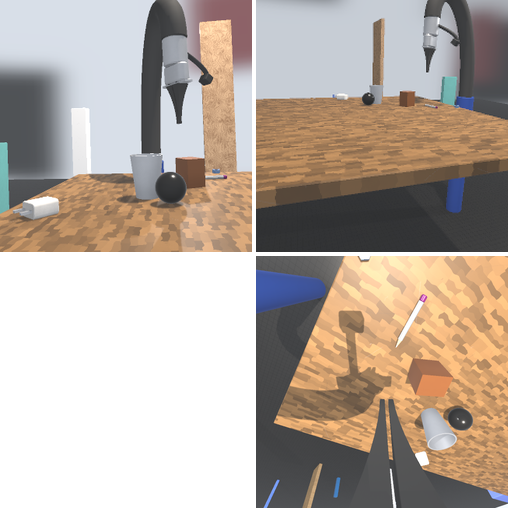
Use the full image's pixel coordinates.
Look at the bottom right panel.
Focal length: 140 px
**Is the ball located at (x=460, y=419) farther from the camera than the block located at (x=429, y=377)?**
Yes

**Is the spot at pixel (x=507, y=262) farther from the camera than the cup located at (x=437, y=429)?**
No

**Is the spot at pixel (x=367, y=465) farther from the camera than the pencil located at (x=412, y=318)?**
No

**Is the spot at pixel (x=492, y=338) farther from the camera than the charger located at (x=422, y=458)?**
No

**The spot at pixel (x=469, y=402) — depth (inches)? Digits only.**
14.8

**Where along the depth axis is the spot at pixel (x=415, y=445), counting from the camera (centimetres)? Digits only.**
47.3

